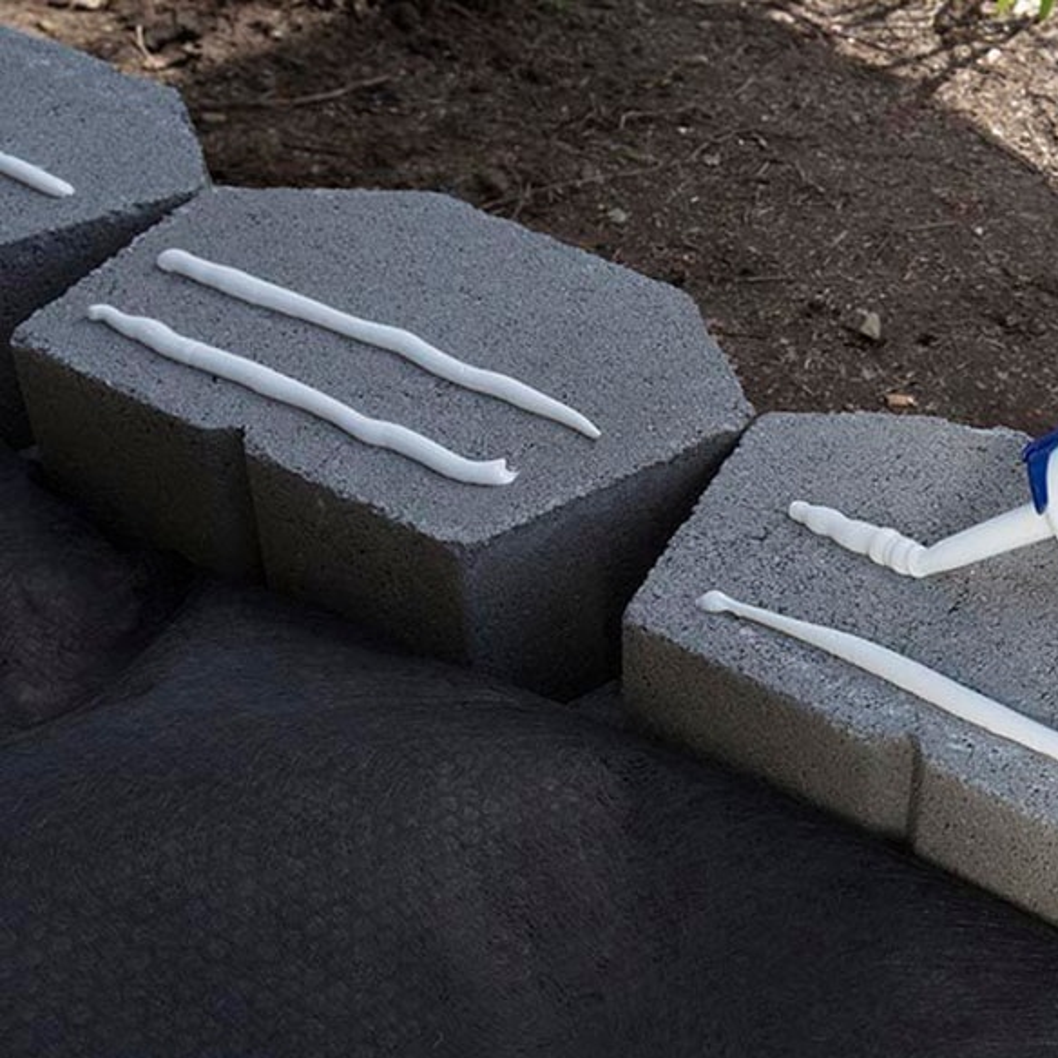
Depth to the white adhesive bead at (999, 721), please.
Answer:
1.09 m
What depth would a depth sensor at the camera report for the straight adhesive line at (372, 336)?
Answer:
1.24 m
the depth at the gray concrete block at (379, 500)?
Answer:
1.17 m
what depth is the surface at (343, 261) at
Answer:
1.29 m
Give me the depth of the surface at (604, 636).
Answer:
1.25 m
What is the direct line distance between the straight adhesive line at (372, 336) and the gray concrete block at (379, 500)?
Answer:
0.10 m
